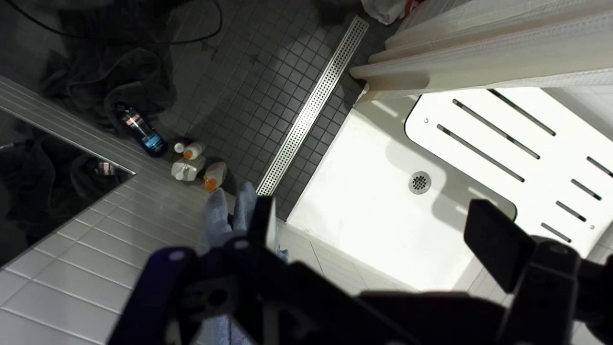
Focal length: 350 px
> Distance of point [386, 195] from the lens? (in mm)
1697 millimeters
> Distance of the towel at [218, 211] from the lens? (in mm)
852 millimeters
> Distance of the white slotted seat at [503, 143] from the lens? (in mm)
1143 millimeters
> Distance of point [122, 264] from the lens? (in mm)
712 millimeters
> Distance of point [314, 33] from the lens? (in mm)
1469 millimeters
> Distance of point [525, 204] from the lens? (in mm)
1214 millimeters
